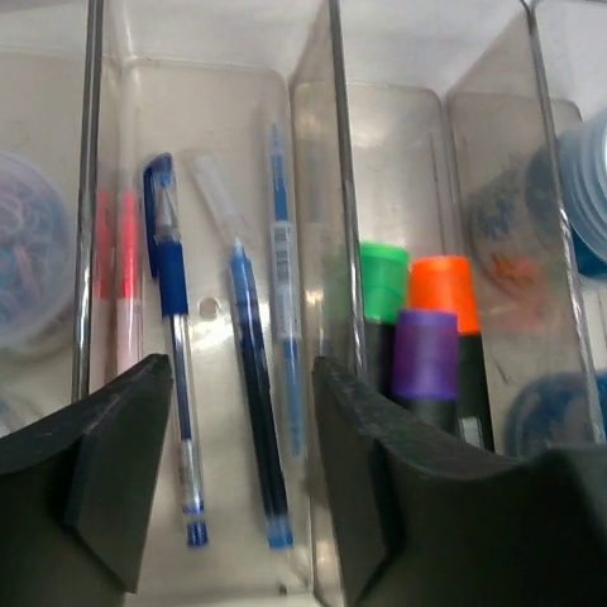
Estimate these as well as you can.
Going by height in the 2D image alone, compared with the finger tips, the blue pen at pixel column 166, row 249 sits higher.
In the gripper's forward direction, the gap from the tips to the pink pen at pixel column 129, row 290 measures 0.042 m.
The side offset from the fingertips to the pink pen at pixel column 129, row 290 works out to 0.042 m to the left.
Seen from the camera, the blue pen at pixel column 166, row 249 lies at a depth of 0.193 m.
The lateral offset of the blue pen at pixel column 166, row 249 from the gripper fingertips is 0.030 m to the left.
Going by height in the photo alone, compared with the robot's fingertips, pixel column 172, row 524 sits lower.
